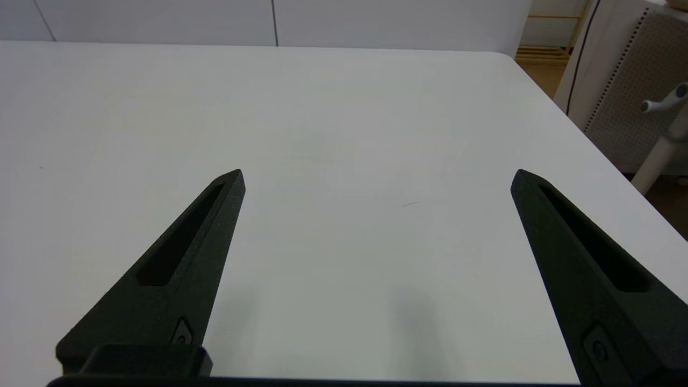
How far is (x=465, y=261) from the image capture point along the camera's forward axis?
0.26 m

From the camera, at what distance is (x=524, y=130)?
405 millimetres

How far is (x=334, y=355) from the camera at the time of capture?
0.663 ft

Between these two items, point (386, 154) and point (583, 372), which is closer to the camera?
point (583, 372)

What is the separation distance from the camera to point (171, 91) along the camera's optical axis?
1.484ft

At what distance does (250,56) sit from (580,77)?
1.20 m

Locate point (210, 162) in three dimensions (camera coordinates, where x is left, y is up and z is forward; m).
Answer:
(0.131, 0.032, 0.337)

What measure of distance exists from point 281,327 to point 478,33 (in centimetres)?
57.9

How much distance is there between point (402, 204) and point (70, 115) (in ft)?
1.29

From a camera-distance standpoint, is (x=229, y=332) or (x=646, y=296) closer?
(x=646, y=296)

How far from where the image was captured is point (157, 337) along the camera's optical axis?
0.241 feet

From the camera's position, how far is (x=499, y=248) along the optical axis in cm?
26.7

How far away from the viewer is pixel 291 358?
0.658 ft

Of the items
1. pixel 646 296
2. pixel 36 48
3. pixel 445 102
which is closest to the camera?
pixel 646 296

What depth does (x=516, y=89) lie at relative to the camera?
490mm

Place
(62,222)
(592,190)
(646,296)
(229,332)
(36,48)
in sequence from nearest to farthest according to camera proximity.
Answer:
1. (646,296)
2. (229,332)
3. (62,222)
4. (592,190)
5. (36,48)

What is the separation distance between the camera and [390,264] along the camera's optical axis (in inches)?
9.95

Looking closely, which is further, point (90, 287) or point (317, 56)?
point (317, 56)

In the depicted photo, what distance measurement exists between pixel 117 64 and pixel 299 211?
1.416 feet

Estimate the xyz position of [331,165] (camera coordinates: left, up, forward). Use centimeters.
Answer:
(1.3, 2.9, 34.1)

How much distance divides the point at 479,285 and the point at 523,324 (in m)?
0.04

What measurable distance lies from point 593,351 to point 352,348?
0.465 ft

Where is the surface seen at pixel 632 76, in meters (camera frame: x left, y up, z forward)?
(-0.938, 0.390, 1.123)
